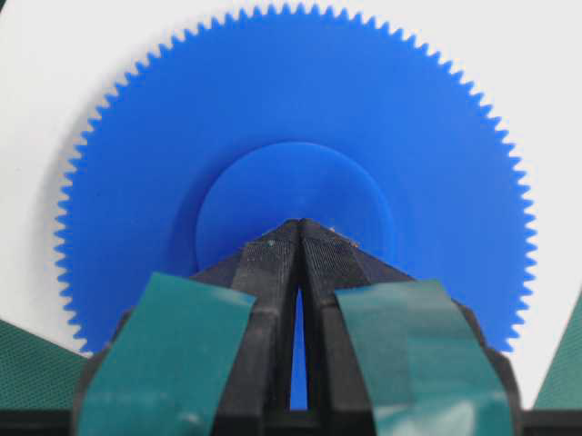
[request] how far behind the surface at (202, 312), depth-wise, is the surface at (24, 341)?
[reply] 3.6 inches behind.
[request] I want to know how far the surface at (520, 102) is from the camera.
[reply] 6.8 inches, roughly.
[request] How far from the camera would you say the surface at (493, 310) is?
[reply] 6.4 inches.
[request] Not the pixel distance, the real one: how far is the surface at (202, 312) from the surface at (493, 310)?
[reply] Looks like 4.3 inches.
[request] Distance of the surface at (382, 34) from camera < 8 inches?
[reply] yes
